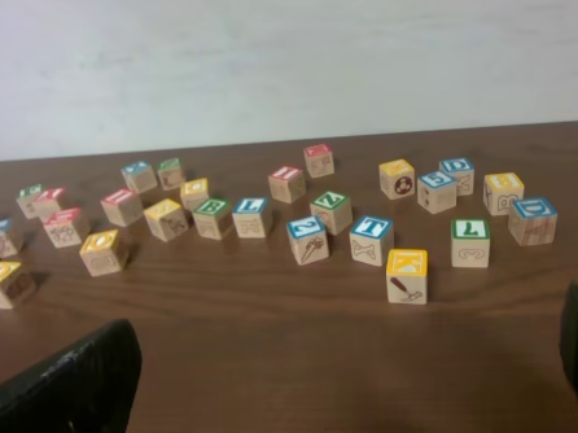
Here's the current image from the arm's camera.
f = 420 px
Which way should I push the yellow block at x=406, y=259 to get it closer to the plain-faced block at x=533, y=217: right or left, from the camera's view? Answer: right
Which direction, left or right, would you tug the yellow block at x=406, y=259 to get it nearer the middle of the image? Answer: left
